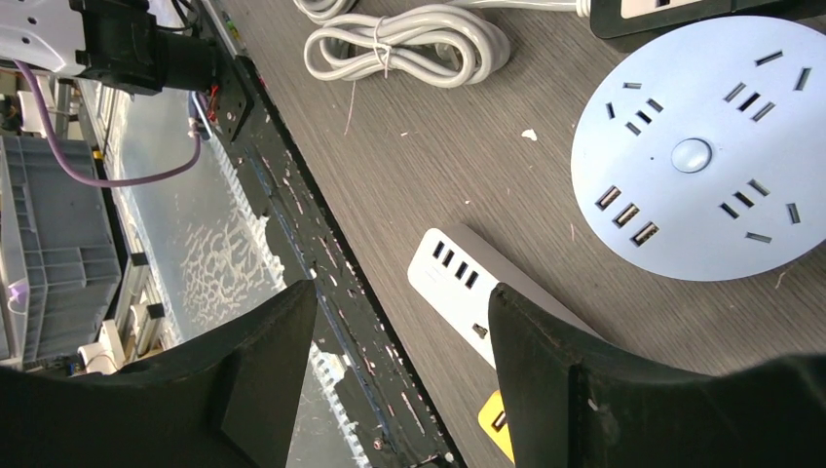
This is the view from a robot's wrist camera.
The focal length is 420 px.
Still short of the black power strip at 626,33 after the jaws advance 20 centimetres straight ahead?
No
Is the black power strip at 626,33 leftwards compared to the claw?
No
